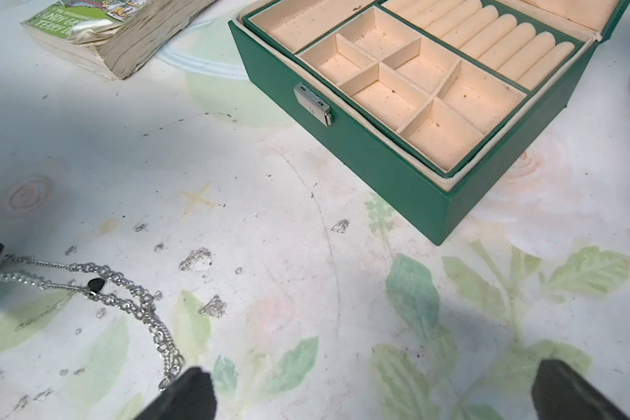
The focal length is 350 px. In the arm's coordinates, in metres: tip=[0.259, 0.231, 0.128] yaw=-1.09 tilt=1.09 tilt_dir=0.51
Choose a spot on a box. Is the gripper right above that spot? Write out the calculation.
Box: at (421, 52)
Where the gripper would land: (382, 415)
Gap right in the picture ≈ 0.038 m
Gap up in the picture ≈ 0.225 m
Picture right, in the arm's axes = (cos(yaw), sin(yaw)) = (cos(-1.09), sin(-1.09)) = (0.462, -0.887)
Picture up, in the arm's axes = (-sin(yaw), cos(yaw)) = (0.887, 0.462)
Move = gap right * picture right + gap up * picture up = 0.038 * (0.462, -0.887) + 0.225 * (0.887, 0.462) = (0.217, 0.070) m
New position = tip + move = (0.259, 0.231) + (0.217, 0.070) = (0.476, 0.301) m
Length of the move = sqrt(0.217^2 + 0.070^2) = 0.228 m
Lined up (within 0.02 m)? 0.228 >= 0.02, so no
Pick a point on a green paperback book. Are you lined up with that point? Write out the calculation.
Green paperback book: at (113, 21)
Where the gripper would land: (382, 415)
Gap right in the picture ≈ -0.254 m
Gap up in the picture ≈ 0.300 m
Picture right, in the arm's axes = (cos(yaw), sin(yaw)) = (cos(-1.09), sin(-1.09)) = (0.462, -0.887)
Picture up, in the arm's axes = (-sin(yaw), cos(yaw)) = (0.887, 0.462)
Move = gap right * picture right + gap up * picture up = -0.254 * (0.462, -0.887) + 0.300 * (0.887, 0.462) = (0.149, 0.364) m
New position = tip + move = (0.259, 0.231) + (0.149, 0.364) = (0.408, 0.595) m
Length of the move = sqrt(0.149^2 + 0.364^2) = 0.393 m
Lined up (within 0.02 m)? 0.393 >= 0.02, so no
